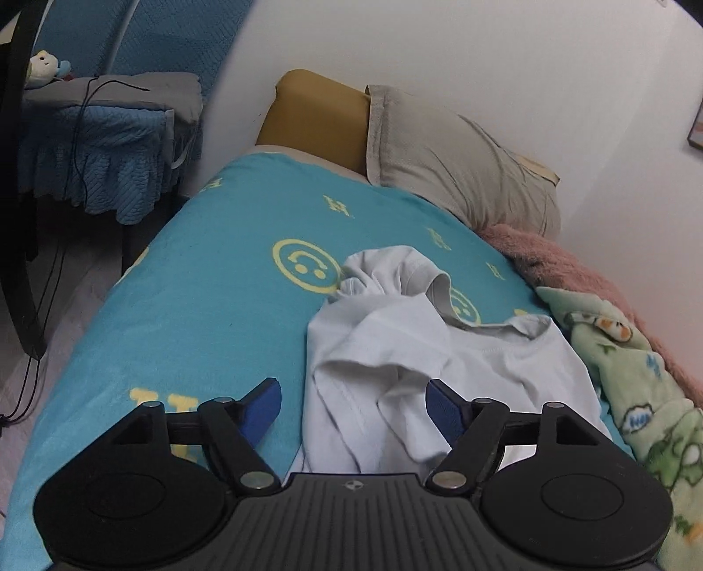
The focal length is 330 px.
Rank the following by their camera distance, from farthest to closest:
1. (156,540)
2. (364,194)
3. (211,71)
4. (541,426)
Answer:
(211,71), (364,194), (541,426), (156,540)

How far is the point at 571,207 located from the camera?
0.97 meters

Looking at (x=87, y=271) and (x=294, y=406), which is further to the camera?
(x=87, y=271)

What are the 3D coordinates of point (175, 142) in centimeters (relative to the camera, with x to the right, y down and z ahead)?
(-37.8, -34.7, 55.1)

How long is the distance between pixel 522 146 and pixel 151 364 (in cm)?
109.5

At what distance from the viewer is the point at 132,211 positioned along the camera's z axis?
537 millimetres

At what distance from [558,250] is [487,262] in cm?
23.9

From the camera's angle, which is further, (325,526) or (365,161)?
(365,161)

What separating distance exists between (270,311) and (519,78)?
39.82 inches

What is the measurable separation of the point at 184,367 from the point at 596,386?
63.5cm

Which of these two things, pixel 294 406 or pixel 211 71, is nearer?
pixel 294 406

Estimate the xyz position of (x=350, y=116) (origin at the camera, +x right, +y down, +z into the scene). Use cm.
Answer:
(-1.0, -45.7, 69.2)

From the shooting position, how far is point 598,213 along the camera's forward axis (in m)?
0.90

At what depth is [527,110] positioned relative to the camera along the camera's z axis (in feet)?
2.56

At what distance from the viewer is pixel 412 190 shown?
26.35 inches

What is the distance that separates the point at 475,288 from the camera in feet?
1.63

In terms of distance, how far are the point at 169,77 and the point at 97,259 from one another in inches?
20.54

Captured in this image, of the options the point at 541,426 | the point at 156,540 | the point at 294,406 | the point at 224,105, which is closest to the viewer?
the point at 156,540

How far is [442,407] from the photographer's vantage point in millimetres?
125

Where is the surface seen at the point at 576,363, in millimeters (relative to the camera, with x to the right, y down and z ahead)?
(294, 74, 359)

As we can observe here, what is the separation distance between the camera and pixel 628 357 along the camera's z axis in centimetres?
46.7

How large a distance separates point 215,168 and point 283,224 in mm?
707

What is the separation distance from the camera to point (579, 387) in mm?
335
